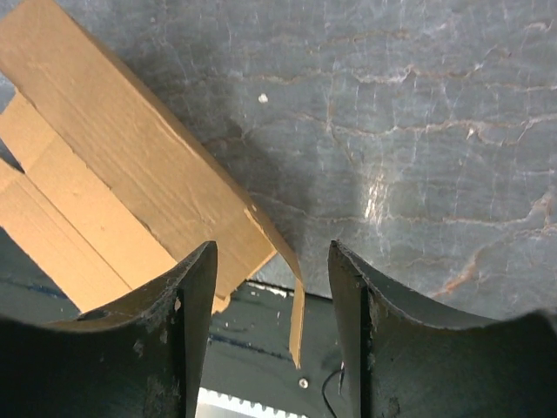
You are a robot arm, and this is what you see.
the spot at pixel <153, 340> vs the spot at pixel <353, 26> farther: The spot at pixel <353, 26>
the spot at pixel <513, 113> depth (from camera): 240 millimetres
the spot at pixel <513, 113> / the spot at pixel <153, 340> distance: 275 millimetres
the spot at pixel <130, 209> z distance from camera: 187 millimetres
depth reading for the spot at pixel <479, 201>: 253 millimetres
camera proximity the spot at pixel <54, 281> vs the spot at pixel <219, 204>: The spot at pixel <219, 204>
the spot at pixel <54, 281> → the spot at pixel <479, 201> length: 384 millimetres
